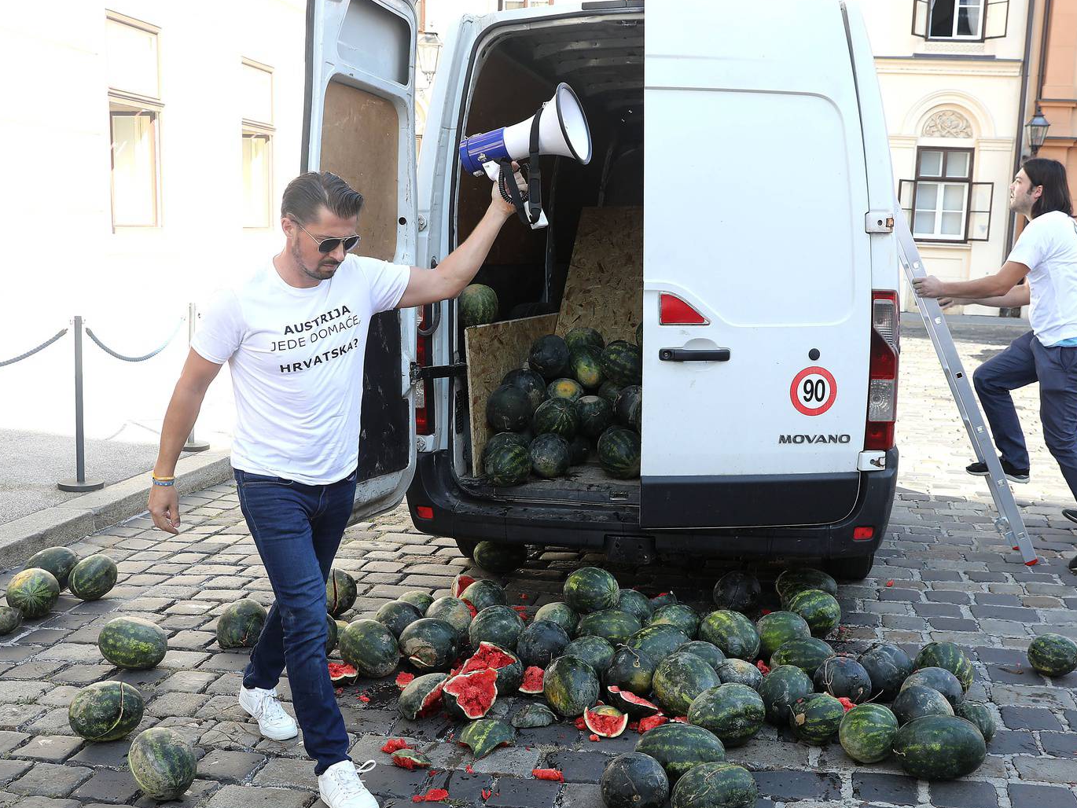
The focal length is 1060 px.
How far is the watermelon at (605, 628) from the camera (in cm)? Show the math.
Opposite edges: (581, 617), (635, 633)
Physical size ≈ 28.1 cm
Apparent size = √((635 − 581)² + (633 − 617)²) = 56 px
Depth = focal length × physical size / apparent size = 1060 × 28.1 / 56 = 531.9 cm
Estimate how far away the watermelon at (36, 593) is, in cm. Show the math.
Opposite edges: (5, 593), (59, 593)
Physical size ≈ 29.6 cm
Apparent size = 59 − 5 = 54 px
Depth = focal length × physical size / apparent size = 1060 × 29.6 / 54 = 581.0 cm
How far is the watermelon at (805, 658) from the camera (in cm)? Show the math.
Opposite edges: (770, 666), (834, 654)
Physical size ≈ 30.9 cm
Apparent size = √((834 − 770)² + (666 − 654)²) = 65 px
Depth = focal length × physical size / apparent size = 1060 × 30.9 / 65 = 503.9 cm
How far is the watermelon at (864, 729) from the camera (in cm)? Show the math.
Opposite edges: (868, 703), (868, 763)
Physical size ≈ 24.7 cm
Apparent size = 763 − 703 = 60 px
Depth = focal length × physical size / apparent size = 1060 × 24.7 / 60 = 436.4 cm
